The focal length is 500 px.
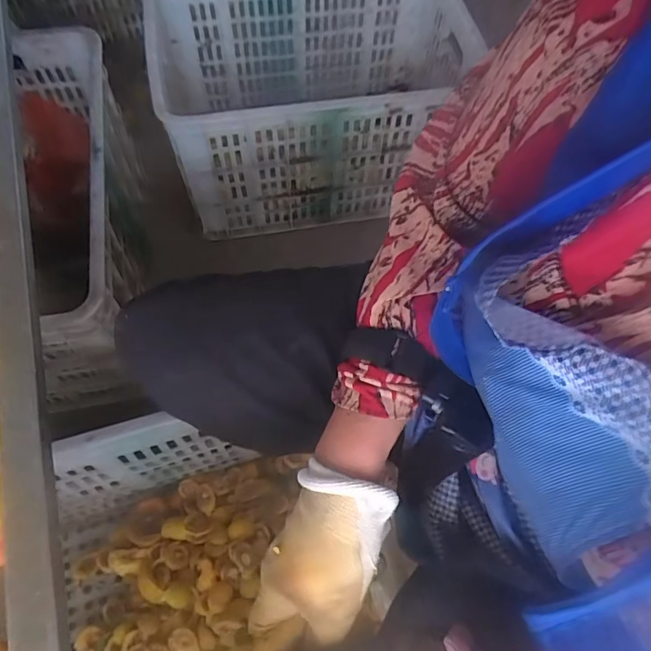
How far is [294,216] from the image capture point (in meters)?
0.968

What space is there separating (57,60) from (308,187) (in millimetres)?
454

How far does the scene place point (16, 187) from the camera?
17.30 inches

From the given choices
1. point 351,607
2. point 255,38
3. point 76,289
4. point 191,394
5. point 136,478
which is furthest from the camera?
point 255,38

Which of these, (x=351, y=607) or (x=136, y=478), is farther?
(x=136, y=478)

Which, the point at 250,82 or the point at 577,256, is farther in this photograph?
the point at 250,82

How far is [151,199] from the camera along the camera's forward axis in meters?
1.000

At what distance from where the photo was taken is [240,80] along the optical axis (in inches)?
41.68

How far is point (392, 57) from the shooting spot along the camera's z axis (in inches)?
42.14

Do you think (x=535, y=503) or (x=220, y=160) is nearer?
(x=535, y=503)

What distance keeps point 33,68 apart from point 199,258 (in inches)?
15.64

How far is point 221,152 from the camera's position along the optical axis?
2.647ft

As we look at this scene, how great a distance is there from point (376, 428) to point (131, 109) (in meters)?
1.038

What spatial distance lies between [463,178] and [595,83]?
0.100 m

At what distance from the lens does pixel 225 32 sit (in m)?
0.983

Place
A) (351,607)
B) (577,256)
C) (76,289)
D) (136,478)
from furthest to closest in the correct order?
1. (76,289)
2. (136,478)
3. (351,607)
4. (577,256)

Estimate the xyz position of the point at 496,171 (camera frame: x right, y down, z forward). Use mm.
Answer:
(95, -85, 277)

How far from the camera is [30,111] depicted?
2.792ft

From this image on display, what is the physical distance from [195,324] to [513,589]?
27.7 cm

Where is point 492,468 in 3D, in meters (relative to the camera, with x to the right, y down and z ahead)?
(0.112, 0.096, 0.326)

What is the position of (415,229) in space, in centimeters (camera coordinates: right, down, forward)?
(5.8, -6.1, 32.2)

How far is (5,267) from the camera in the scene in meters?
0.402

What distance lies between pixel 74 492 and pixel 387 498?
44.1 cm
